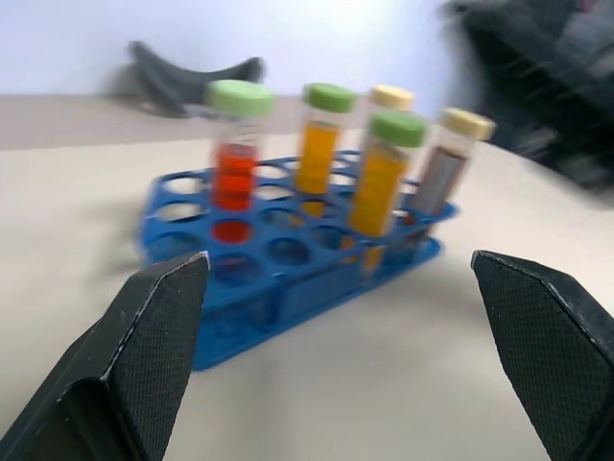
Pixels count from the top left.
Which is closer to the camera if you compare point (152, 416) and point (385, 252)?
point (152, 416)

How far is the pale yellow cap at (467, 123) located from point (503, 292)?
19.8 centimetres

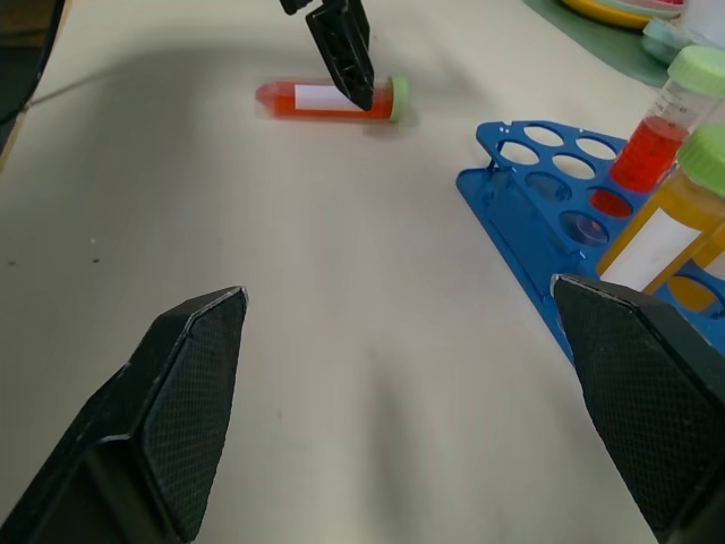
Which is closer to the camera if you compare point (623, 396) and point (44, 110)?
point (623, 396)

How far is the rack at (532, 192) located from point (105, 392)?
23.9 centimetres

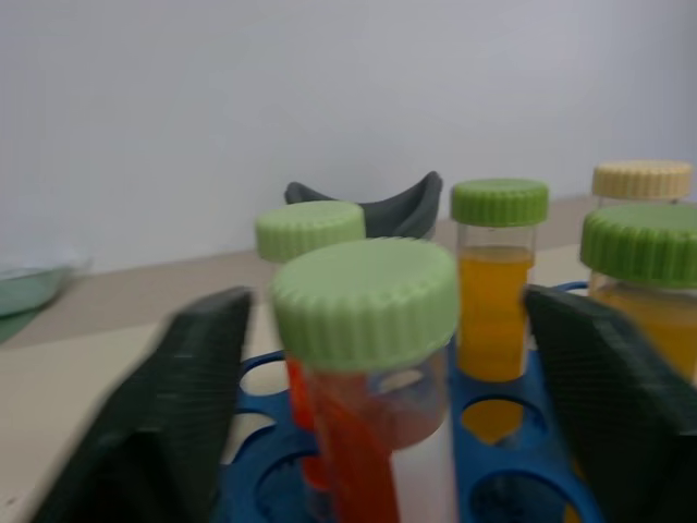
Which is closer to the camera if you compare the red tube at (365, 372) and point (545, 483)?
the red tube at (365, 372)

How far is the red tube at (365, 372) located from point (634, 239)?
6.7 centimetres

